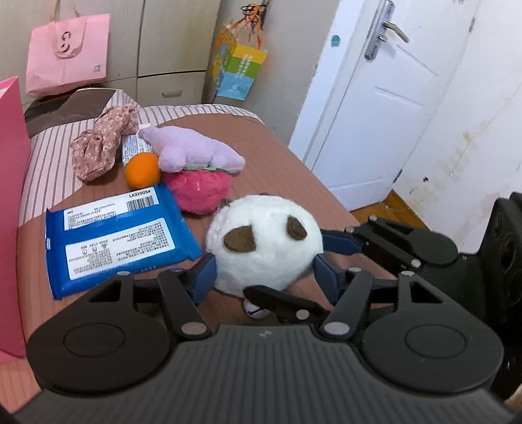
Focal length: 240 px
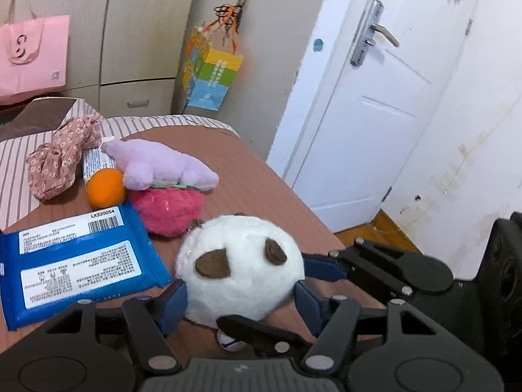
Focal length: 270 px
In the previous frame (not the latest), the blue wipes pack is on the left.
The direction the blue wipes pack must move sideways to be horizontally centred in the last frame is right.
